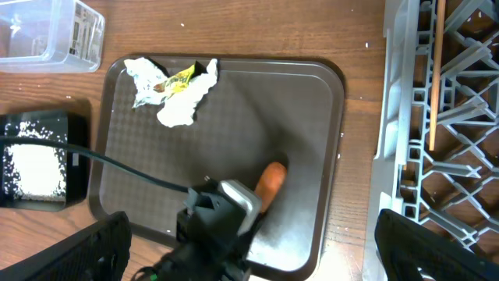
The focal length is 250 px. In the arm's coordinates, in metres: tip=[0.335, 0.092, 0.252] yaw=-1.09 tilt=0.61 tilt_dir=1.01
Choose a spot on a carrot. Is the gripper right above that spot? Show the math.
Carrot: at (270, 182)
Spot straight below the gripper: (312, 181)
Error right in the image: about -0.050 m
Error up in the image: about 0.000 m
Image right, in the arm's axes = (cos(yaw), sin(yaw)) = (cos(-1.09), sin(-1.09)) = (0.462, -0.887)
Image up, in the arm's axes = (-sin(yaw), cos(yaw)) = (0.887, 0.462)
Move = error right * image right + error up * image up = -0.050 * (0.462, -0.887) + 0.000 * (0.887, 0.462) = (-0.023, 0.044) m
Target = tip + move = (0.335, 0.092) + (-0.023, 0.044) = (0.312, 0.136) m
Distance to move = sqrt((-0.023)^2 + 0.044^2) = 0.050 m
Lined up (within 0.02 m)? 0.050 >= 0.02, so no
